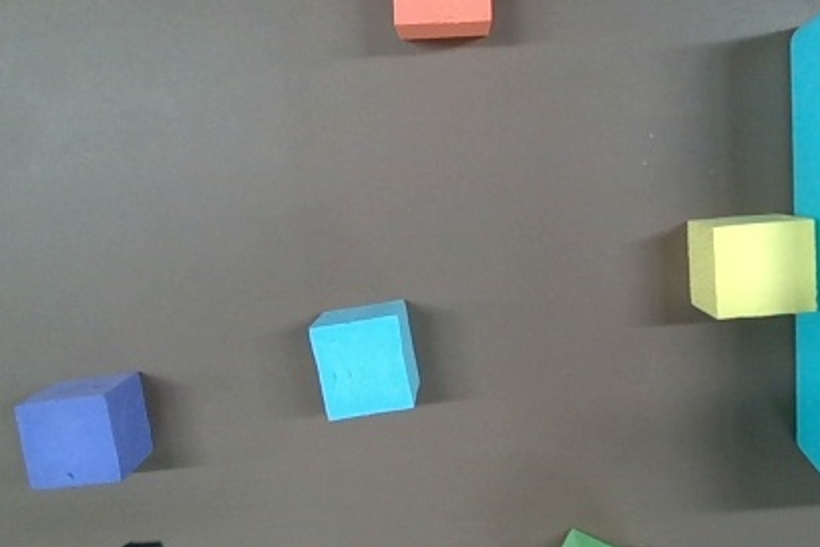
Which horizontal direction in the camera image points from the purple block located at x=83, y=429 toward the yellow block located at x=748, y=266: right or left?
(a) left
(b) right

(b) right

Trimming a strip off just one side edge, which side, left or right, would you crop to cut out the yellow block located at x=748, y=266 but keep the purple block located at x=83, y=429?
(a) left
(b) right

(b) right

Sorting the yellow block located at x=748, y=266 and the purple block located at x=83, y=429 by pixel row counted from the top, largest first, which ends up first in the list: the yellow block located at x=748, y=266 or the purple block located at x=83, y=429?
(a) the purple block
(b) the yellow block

(a) the purple block

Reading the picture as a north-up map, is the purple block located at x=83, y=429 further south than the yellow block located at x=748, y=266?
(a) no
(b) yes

(b) yes

